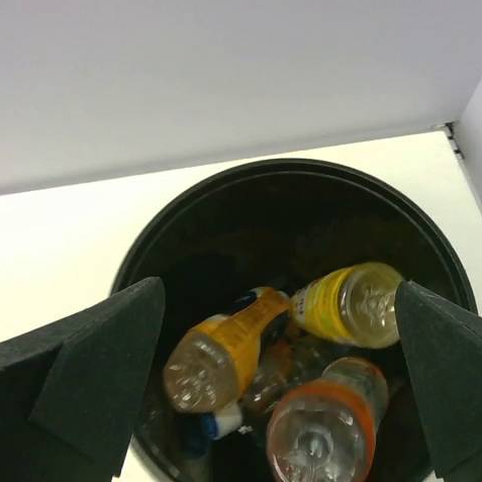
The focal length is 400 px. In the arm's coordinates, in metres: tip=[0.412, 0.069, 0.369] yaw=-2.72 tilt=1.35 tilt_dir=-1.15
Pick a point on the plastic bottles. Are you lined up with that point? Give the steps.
Plastic bottles: pixel (289, 370)
Where the gripper would land if lowered straight down: (287, 381)
Offset right in the picture ~ 0.002 m
Offset up in the picture ~ 0.011 m
Picture right, in the arm's axes = (cos(yaw), sin(yaw)) = (cos(-2.72), sin(-2.72)) = (-0.912, -0.409)
Picture up, in the arm's axes = (-sin(yaw), cos(yaw)) = (0.409, -0.912)
Move = offset right * picture right + offset up * picture up = 0.002 * (-0.912, -0.409) + 0.011 * (0.409, -0.912) = (0.003, -0.011) m
Target = tip + move = (0.412, 0.069) + (0.003, -0.011) = (0.415, 0.058) m
Distance to move = sqrt(0.003**2 + (-0.011)**2) = 0.011 m
Lined up (within 0.02 m)? 0.011 < 0.02, so yes
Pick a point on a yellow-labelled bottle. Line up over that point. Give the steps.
Yellow-labelled bottle: pixel (355, 304)
Where the gripper would land if lowered straight down: (287, 381)
Offset right in the picture ~ 0.054 m
Offset up in the picture ~ 0.045 m
Picture right, in the arm's axes = (cos(yaw), sin(yaw)) = (cos(-2.72), sin(-2.72)) = (-0.912, -0.409)
Picture up, in the arm's axes = (-sin(yaw), cos(yaw)) = (0.409, -0.912)
Move = offset right * picture right + offset up * picture up = 0.054 * (-0.912, -0.409) + 0.045 * (0.409, -0.912) = (-0.031, -0.063) m
Target = tip + move = (0.412, 0.069) + (-0.031, -0.063) = (0.381, 0.006) m
Distance to move = sqrt((-0.031)**2 + (-0.063)**2) = 0.070 m
Lined up already (within 0.02 m)? 0.070 >= 0.02, so no
